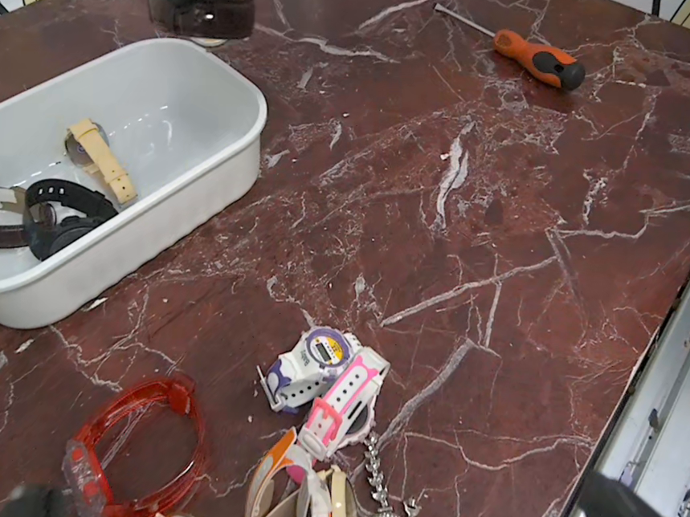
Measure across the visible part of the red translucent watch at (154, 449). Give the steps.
Actual size ≈ 7.6 cm
Edges: (70, 483), (205, 429)
Size in pixels = √((205 − 70)² + (483 − 429)²) = 145 px
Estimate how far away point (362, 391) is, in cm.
30.5
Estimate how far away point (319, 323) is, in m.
0.369
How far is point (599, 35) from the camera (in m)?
0.601
